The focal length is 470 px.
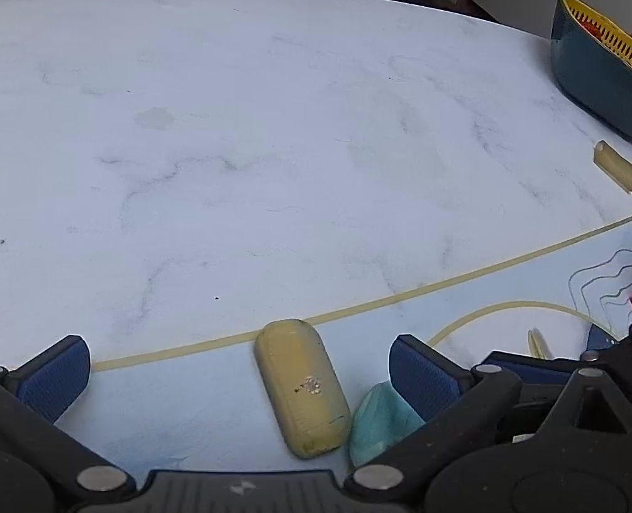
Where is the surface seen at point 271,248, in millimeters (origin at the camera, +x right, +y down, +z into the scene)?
(-20, -4, 211)

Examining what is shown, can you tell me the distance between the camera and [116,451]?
0.468ft

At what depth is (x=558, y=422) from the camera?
2.96 inches

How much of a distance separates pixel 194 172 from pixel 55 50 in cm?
14.1

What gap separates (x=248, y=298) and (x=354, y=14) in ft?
0.99

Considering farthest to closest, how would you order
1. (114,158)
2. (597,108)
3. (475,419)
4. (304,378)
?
(597,108), (114,158), (304,378), (475,419)

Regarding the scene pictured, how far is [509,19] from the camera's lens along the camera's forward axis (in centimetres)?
209.9

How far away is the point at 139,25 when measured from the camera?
28.3 centimetres

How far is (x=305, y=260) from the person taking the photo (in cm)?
21.3

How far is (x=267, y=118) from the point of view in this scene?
0.26 metres

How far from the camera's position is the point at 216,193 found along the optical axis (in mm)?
219

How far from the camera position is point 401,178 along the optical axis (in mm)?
265

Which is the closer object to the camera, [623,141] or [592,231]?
[592,231]

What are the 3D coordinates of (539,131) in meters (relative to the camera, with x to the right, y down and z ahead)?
(0.194, -0.101, 0.359)

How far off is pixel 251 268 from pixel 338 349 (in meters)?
0.05

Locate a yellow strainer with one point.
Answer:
(629, 51)

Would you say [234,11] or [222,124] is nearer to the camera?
[222,124]

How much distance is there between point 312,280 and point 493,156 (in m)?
0.18
